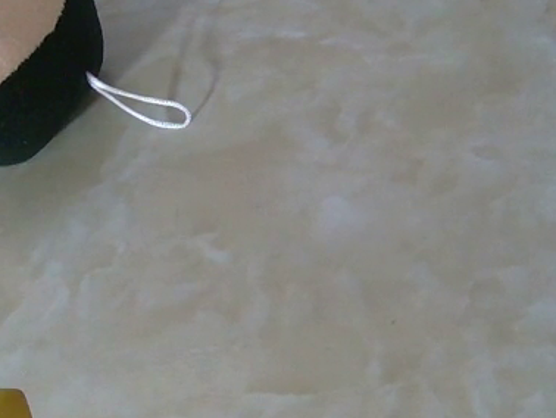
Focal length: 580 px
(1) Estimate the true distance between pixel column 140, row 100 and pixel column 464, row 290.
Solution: It comes to 17.2 cm.
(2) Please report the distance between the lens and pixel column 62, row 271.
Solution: Approximately 23.3 cm.
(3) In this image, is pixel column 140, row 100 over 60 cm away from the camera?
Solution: No
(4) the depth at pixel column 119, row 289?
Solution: Estimated at 22.3 cm.
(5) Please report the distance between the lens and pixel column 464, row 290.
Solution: It's roughly 19.3 cm from the lens.
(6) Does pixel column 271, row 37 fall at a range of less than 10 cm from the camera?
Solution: No
